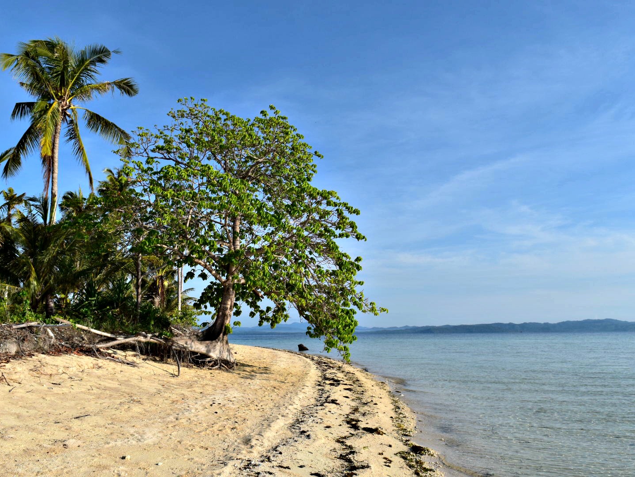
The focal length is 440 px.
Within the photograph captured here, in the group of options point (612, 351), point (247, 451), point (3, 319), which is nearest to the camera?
point (247, 451)

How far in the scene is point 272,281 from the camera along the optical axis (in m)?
12.3

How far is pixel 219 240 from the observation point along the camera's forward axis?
13438mm

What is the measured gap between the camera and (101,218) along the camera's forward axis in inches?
528

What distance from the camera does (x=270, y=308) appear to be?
14.5 m

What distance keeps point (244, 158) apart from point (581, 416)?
12.3 metres

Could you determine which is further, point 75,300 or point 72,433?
point 75,300

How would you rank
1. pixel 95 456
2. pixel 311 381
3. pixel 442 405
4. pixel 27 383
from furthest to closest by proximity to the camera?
pixel 311 381 > pixel 442 405 > pixel 27 383 > pixel 95 456

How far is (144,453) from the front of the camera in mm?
5462

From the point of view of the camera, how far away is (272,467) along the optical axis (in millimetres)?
5544

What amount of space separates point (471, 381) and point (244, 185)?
12.6 meters

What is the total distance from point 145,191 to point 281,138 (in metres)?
4.79

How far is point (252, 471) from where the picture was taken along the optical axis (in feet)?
17.3

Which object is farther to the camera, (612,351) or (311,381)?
(612,351)

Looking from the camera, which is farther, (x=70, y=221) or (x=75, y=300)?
(x=75, y=300)

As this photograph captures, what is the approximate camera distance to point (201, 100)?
48.3 ft

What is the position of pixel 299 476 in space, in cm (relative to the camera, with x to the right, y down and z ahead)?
(-22, 291, 538)

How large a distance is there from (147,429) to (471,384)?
554 inches

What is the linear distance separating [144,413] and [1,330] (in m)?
3.93

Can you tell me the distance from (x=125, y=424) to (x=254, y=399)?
3.92 meters

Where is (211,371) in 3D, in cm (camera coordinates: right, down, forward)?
(-326, 408, 1343)

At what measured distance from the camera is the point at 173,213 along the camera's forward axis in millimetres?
12600

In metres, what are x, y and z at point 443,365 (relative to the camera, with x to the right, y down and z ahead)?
(7.50, 7.54, 26.36)
